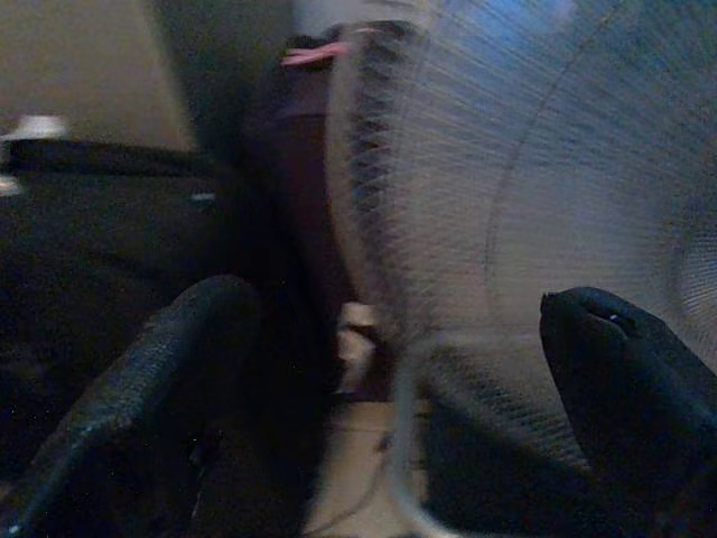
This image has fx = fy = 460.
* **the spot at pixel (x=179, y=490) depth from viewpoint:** 6.8 centimeters
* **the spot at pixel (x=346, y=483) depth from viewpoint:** 83.2 centimeters
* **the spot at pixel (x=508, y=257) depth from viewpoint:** 26.4 centimeters
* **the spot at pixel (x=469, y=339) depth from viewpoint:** 31.2 centimeters
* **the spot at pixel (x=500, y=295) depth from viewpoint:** 28.2 centimeters
